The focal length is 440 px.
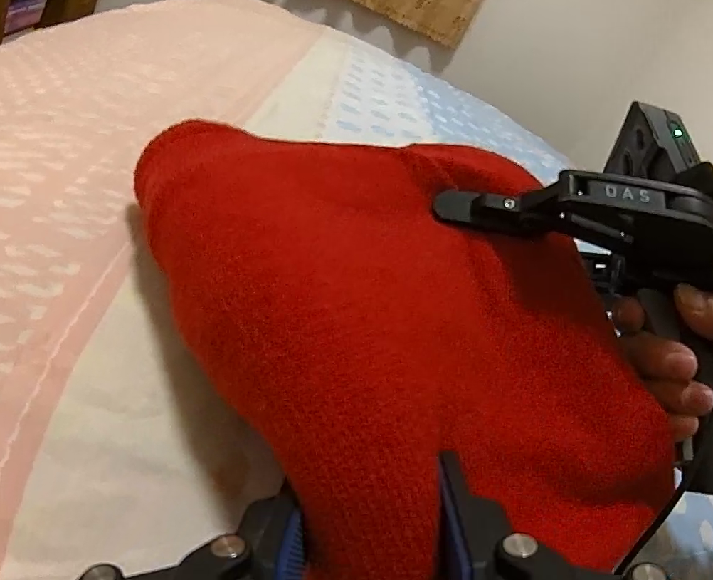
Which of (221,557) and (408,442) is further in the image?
(408,442)

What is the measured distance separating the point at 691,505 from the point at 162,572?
371mm

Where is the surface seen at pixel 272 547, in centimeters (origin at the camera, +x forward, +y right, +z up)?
(7.3, -1.7, -4.9)

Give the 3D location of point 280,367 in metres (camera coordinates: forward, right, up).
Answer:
(0.104, -0.019, -0.018)

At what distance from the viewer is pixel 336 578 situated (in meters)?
0.085

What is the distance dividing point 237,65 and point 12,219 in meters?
0.389

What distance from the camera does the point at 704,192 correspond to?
140 mm

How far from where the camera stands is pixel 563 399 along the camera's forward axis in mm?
149

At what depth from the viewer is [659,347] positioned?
149 millimetres

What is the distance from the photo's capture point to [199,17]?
0.647 meters

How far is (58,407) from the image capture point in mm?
116

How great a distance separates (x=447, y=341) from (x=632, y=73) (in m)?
2.590

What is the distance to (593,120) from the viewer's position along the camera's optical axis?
6.777ft

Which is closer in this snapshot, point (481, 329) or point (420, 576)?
point (420, 576)

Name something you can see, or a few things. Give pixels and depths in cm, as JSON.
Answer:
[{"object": "red knitted garment", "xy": [373, 323], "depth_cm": 11.7}]

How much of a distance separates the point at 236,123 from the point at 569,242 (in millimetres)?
278

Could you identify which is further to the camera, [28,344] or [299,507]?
[28,344]

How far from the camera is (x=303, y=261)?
0.123 meters
